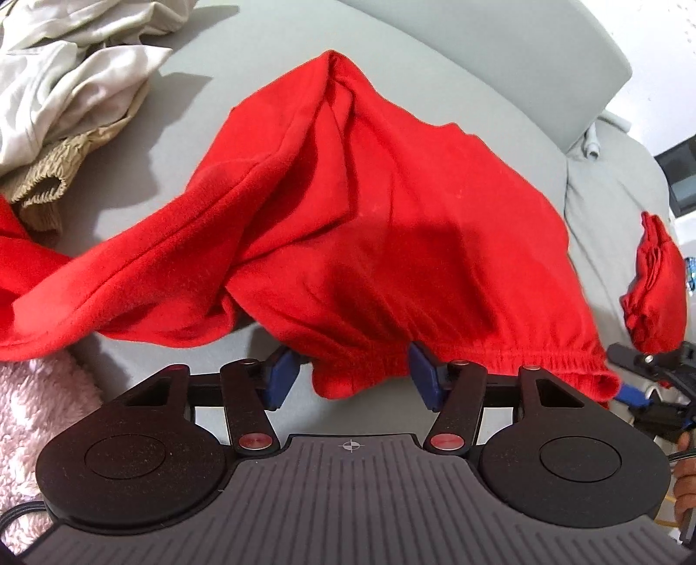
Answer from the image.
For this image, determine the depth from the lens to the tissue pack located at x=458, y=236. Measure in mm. I can't spot any tissue pack.
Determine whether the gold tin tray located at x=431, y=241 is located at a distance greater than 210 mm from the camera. I don't see a gold tin tray.
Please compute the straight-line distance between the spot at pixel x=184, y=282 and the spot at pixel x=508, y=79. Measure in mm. 567 mm
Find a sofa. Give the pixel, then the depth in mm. x=478, y=65, 426 mm
